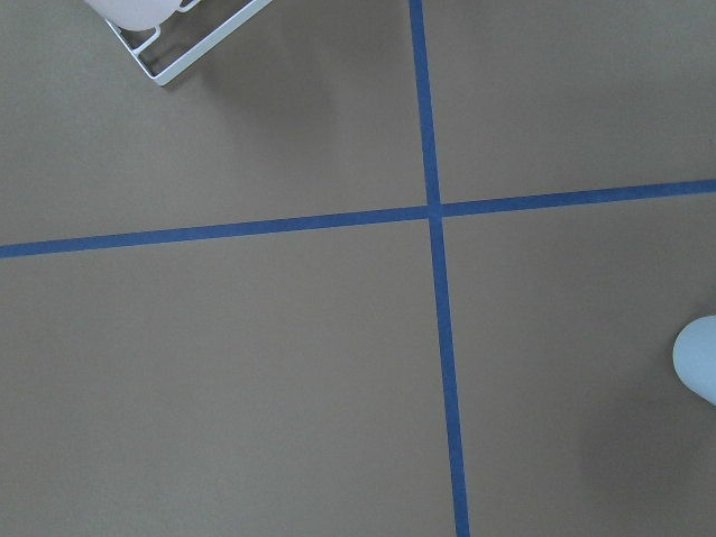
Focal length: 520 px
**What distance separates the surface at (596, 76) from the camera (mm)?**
388 mm

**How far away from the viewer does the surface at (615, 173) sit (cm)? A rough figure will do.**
38 cm

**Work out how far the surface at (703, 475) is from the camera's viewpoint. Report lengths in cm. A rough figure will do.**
37 cm

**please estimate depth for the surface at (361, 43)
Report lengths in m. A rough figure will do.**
0.40 m

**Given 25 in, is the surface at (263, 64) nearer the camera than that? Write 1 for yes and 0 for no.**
1

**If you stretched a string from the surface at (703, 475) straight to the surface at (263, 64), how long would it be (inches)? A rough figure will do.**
18 in

